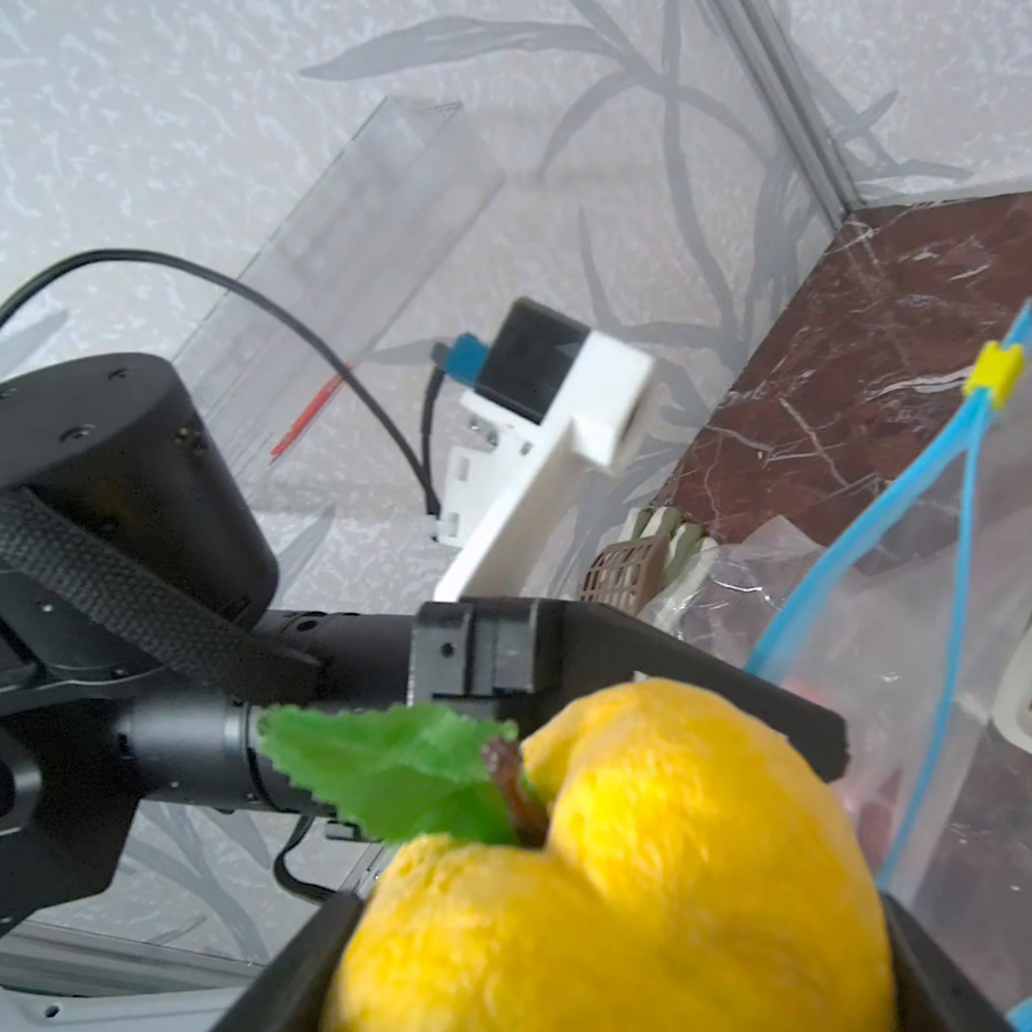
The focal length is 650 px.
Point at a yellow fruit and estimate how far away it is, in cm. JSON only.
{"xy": [636, 971], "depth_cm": 6.7}
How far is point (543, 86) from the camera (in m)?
0.575
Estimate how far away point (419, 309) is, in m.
0.584
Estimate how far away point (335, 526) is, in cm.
60.5
